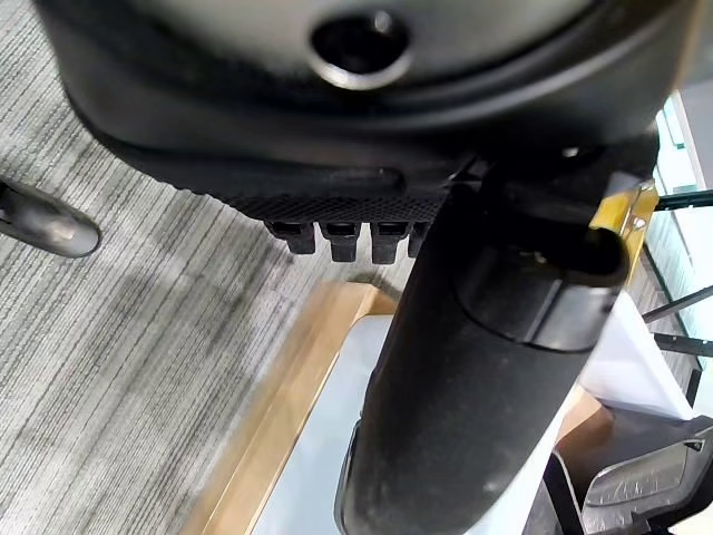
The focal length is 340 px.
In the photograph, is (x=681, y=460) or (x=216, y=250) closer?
(x=681, y=460)

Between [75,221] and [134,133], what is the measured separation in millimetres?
495

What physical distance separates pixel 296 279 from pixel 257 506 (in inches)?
12.95

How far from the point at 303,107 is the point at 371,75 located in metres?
0.01

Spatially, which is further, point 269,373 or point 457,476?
point 269,373

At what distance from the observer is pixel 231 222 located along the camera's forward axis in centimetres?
51.7

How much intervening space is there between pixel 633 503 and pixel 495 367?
42.4 cm

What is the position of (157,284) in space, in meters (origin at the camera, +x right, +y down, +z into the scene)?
(-0.303, 0.005, 0.474)

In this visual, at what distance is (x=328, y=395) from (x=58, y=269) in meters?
0.38

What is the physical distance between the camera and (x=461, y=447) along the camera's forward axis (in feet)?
0.22

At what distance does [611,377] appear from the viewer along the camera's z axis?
34.2 centimetres

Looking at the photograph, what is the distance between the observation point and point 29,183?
410 millimetres

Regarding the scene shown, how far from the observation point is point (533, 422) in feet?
0.22

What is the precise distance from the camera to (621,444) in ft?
1.16

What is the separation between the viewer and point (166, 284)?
47.8 centimetres

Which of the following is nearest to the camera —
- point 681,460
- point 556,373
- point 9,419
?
point 556,373

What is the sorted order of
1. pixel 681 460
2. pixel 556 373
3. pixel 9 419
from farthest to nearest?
1. pixel 9 419
2. pixel 681 460
3. pixel 556 373

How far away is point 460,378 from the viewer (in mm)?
62

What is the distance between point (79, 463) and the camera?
44.2 cm

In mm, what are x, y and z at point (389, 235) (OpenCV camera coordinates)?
(8, -22, 162)

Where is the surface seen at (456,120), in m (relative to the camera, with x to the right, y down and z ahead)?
(0.012, -0.024, 0.049)

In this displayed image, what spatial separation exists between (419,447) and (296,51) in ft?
0.23

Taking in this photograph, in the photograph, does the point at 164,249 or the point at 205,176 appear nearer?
the point at 205,176
